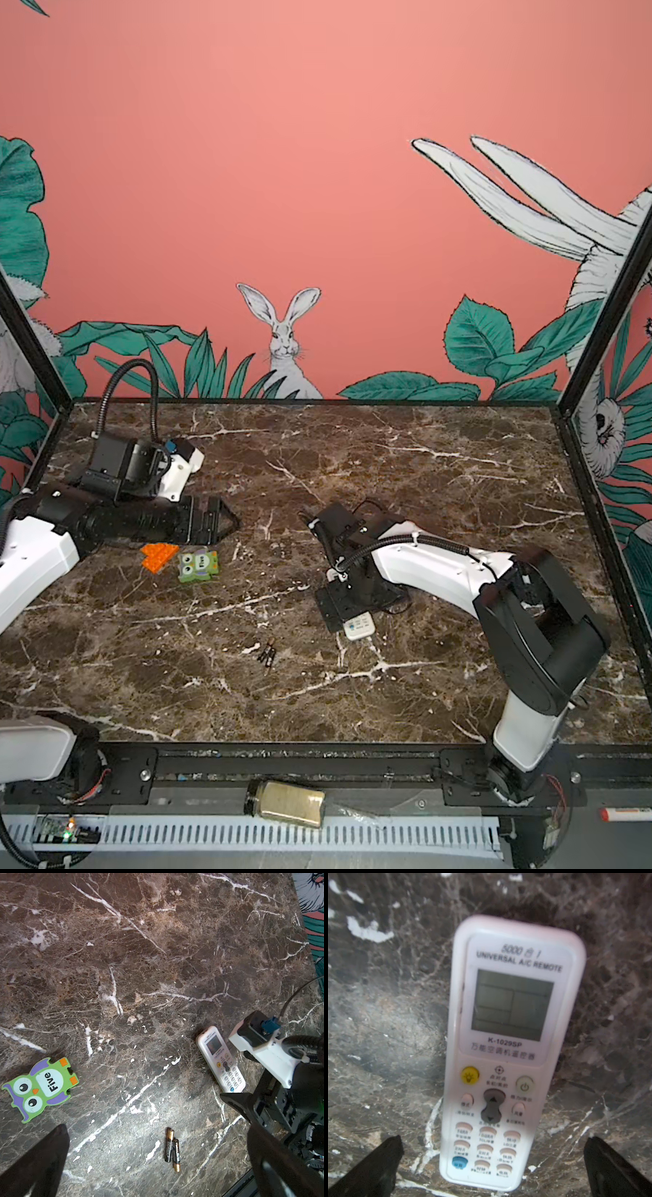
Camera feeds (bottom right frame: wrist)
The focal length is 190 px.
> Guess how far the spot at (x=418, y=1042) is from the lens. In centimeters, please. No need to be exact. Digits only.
11
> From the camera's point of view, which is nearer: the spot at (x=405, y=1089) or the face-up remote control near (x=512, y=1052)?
face-up remote control near (x=512, y=1052)
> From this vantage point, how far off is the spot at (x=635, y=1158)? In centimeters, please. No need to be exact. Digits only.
13
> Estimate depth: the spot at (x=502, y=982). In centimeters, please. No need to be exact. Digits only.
8
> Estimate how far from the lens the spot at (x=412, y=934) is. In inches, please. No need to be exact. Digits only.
4
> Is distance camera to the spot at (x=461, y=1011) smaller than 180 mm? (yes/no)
Yes
